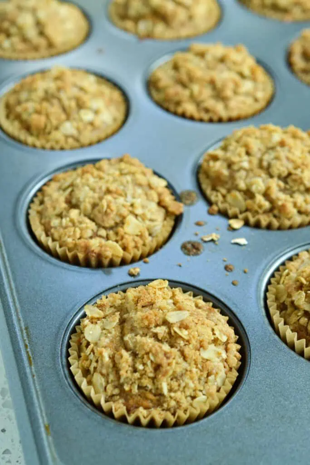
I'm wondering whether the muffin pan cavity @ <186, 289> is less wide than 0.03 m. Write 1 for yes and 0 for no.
0
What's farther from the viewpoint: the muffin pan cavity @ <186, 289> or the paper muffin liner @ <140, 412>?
The muffin pan cavity, by depth.
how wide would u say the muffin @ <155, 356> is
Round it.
It measures about 0.06 m.
